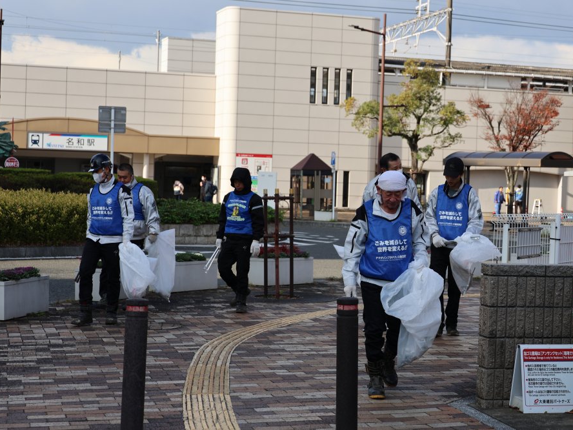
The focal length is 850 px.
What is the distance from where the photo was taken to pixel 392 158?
8.58 m

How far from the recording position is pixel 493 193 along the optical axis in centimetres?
5315

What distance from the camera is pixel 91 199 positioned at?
30.9 feet

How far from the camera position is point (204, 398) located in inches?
243

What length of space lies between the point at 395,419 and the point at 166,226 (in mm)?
16272

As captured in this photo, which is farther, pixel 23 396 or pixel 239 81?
pixel 239 81

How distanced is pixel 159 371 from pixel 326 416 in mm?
1877

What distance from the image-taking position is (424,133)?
52725 mm

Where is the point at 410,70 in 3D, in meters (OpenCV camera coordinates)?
(6.04, -7.04, 41.41)

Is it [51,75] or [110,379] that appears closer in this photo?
[110,379]

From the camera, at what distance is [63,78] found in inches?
1926

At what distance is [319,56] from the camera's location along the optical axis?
49795 mm

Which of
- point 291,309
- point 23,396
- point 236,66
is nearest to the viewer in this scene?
point 23,396

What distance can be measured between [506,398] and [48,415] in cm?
311

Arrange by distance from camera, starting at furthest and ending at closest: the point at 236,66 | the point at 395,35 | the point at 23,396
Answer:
the point at 395,35 → the point at 236,66 → the point at 23,396

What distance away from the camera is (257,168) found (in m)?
48.9

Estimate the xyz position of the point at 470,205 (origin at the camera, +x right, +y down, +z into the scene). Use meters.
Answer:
(1.93, -0.10, 8.93)

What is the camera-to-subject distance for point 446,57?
58.2 m

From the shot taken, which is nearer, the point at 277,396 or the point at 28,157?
the point at 277,396

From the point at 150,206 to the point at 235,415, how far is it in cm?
486

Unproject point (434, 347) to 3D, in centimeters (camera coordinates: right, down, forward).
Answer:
(148, 132, 849)

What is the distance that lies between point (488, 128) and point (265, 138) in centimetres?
1479

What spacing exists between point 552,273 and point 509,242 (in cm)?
318
